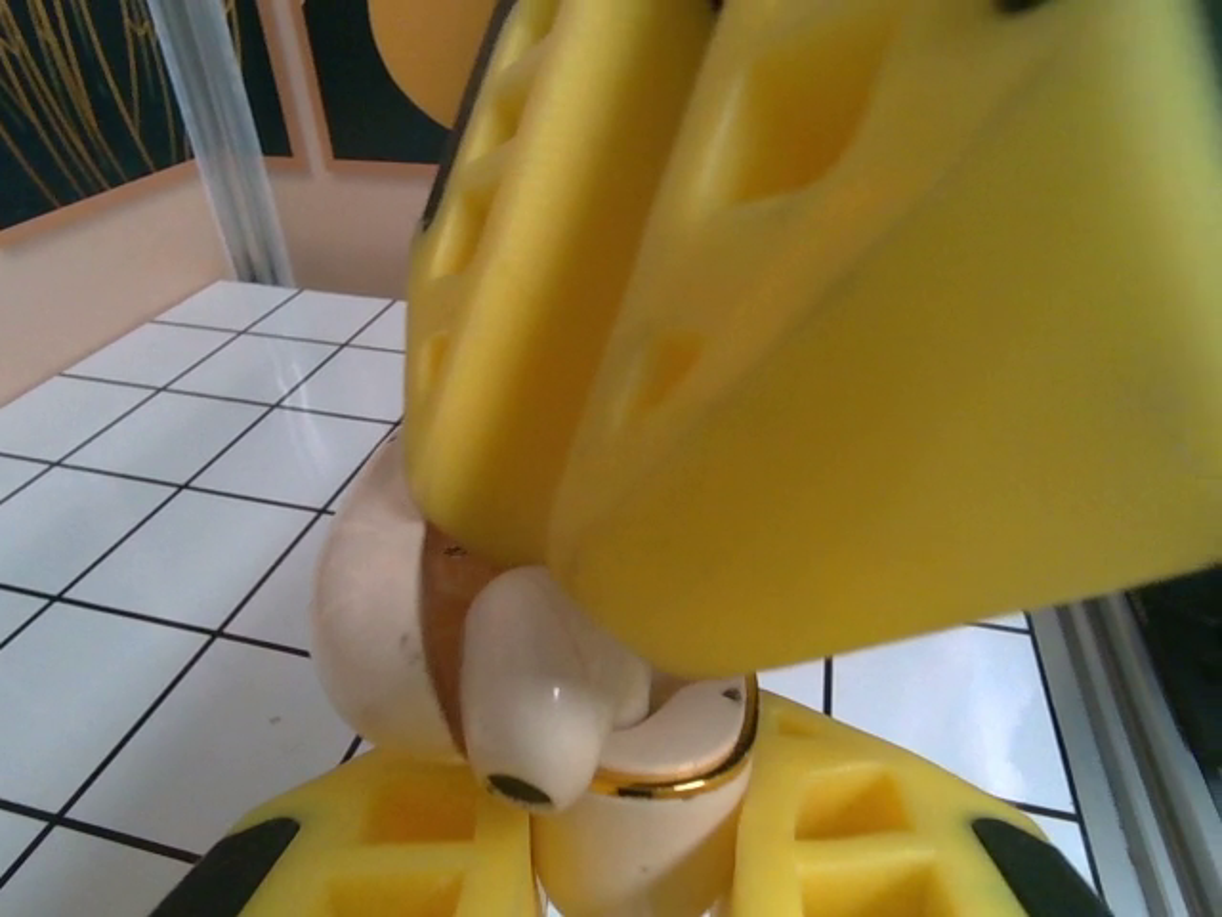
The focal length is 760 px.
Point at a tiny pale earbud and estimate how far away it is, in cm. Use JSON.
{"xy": [548, 682], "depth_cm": 5.4}
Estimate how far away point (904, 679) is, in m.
0.355
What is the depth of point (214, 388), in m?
0.577
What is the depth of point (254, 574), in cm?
41.4
